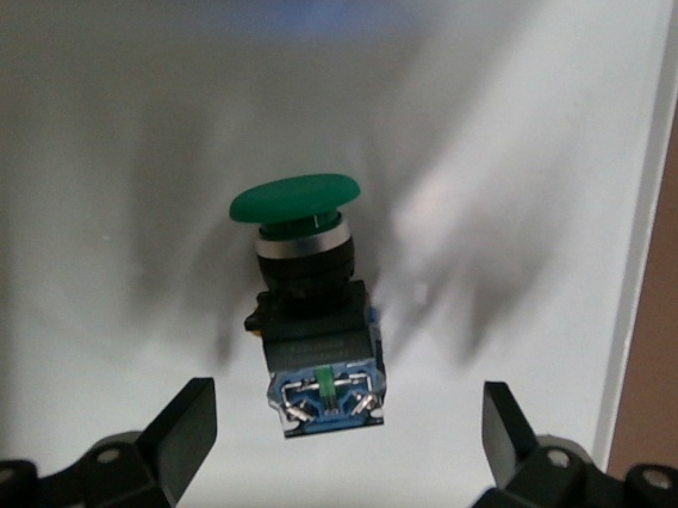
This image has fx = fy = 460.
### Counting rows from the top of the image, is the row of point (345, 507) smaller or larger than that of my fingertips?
larger

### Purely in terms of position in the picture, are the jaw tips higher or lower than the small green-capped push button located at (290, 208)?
lower

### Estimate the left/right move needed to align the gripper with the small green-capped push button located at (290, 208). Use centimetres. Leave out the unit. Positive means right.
-1.6

